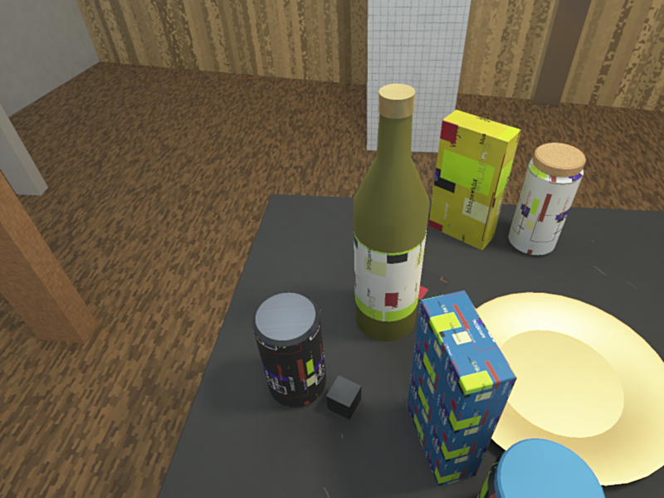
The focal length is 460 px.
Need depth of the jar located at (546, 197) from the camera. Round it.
about 23 in
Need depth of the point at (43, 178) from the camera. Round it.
about 97 in
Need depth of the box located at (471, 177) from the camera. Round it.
about 24 in
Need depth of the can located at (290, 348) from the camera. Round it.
about 17 in
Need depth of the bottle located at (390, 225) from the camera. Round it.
about 17 in
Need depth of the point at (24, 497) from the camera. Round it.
about 51 in
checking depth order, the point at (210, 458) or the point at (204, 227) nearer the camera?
the point at (210, 458)
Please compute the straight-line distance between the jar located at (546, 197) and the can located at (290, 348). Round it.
about 15 in
